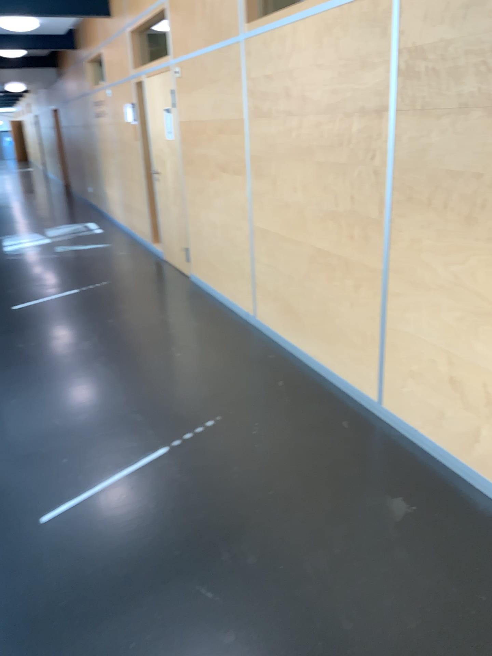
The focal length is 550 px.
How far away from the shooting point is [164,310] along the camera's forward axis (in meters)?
4.78

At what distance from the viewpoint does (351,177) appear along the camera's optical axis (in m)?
2.76

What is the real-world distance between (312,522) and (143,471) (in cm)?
85

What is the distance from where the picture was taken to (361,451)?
2691 millimetres

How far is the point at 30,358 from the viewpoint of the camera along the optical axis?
3.91m

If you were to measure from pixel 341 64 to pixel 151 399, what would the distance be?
2092 millimetres

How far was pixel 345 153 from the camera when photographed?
9.10ft

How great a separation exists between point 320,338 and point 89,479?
1558mm

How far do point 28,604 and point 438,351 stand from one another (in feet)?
6.16

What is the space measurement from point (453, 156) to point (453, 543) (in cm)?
148

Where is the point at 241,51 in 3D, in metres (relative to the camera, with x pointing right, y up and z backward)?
(-0.03, 1.79, -3.65)

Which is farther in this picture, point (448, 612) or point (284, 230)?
point (284, 230)

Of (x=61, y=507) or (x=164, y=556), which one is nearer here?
(x=164, y=556)

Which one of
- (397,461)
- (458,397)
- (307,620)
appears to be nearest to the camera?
(307,620)

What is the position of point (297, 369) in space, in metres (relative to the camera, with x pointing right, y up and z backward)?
(0.34, -0.32, -3.62)

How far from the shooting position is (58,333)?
4.32m

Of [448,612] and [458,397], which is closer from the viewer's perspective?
[448,612]

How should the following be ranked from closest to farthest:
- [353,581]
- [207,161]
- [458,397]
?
[353,581] < [458,397] < [207,161]

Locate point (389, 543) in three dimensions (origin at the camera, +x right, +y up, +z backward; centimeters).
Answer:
(55, -85, -210)

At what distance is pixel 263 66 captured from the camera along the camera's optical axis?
3.38 metres

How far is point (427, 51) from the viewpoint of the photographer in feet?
7.05

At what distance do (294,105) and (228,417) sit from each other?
1805mm

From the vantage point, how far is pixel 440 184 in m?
2.22
